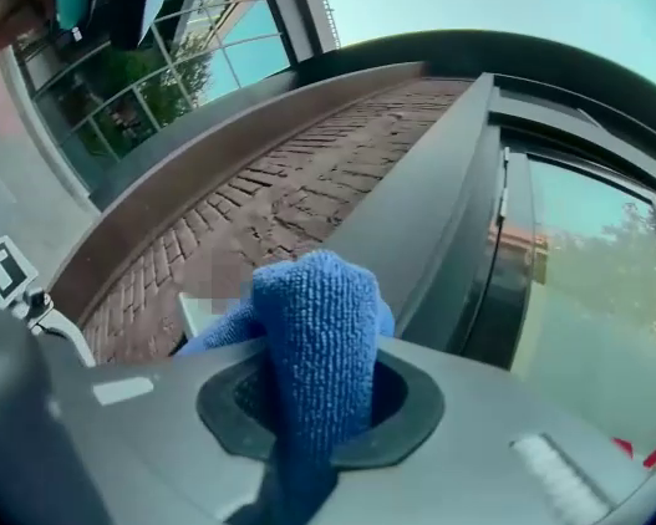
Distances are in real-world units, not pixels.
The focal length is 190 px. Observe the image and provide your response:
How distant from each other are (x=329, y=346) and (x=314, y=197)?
491 mm

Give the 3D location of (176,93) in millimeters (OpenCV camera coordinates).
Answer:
(-2928, -3104, 2120)

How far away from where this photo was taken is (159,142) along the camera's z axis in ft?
7.50

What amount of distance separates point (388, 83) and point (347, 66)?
6.840 ft

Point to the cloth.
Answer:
(320, 336)

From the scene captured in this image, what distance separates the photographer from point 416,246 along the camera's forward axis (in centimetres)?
19.3

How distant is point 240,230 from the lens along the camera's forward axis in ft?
1.66

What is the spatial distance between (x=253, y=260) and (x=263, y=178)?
425 mm

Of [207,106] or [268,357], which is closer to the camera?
[268,357]

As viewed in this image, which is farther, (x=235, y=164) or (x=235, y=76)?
(x=235, y=76)

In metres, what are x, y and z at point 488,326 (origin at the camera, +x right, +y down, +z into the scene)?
(0.274, 0.118, 0.265)

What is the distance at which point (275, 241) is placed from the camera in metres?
0.44

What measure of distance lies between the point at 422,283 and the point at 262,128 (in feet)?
3.53

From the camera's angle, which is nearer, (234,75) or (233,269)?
(233,269)

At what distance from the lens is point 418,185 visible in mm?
249

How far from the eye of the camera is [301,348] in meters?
0.07

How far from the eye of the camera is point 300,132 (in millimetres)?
947

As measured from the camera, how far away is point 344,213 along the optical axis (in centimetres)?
43.8
